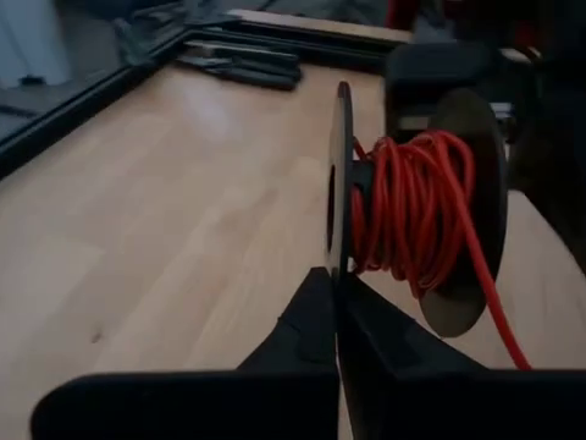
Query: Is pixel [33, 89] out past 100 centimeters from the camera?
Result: yep
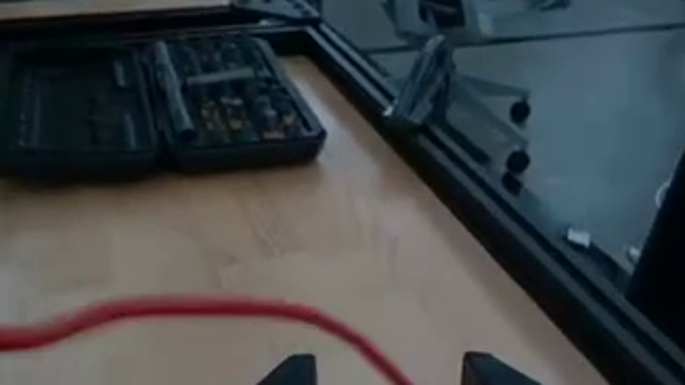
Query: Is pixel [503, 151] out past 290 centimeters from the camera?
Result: nope
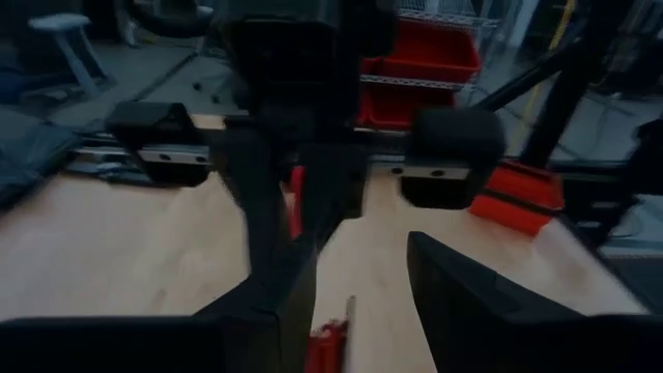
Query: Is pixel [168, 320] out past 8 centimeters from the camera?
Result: nope
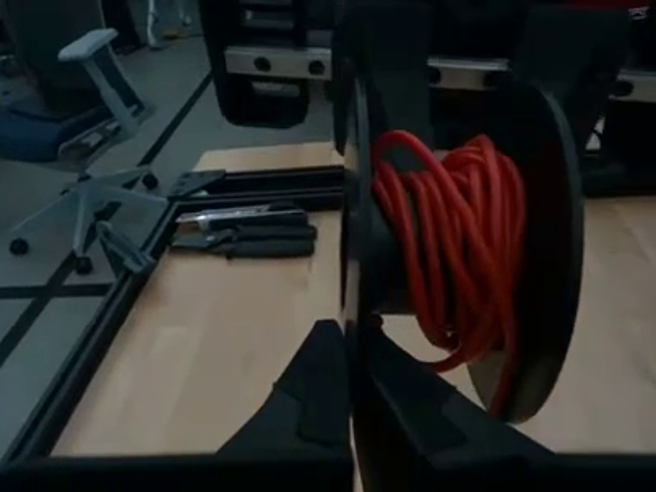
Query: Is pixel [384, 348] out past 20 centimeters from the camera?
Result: nope
